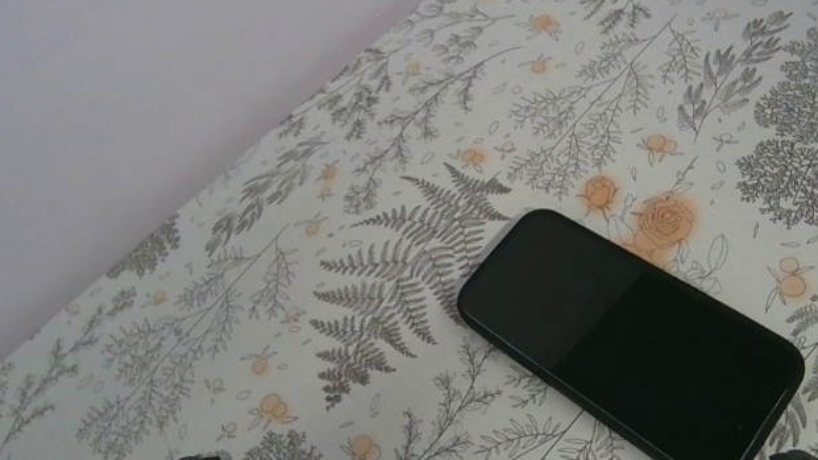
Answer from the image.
Prompt: would the phone near (677, 371) be more than 10 centimetres across
[A] Yes
[B] No
Response: B

Prompt: Work out how long the phone near (677, 371) is.
[A] 15.2 centimetres
[B] 8.2 centimetres
Response: A

Prompt: If I'm looking through this camera, how far away is the phone near (677, 371)?
[A] 25.1 centimetres
[B] 5.6 centimetres
[C] 11.9 centimetres
[D] 52.9 centimetres
Response: A

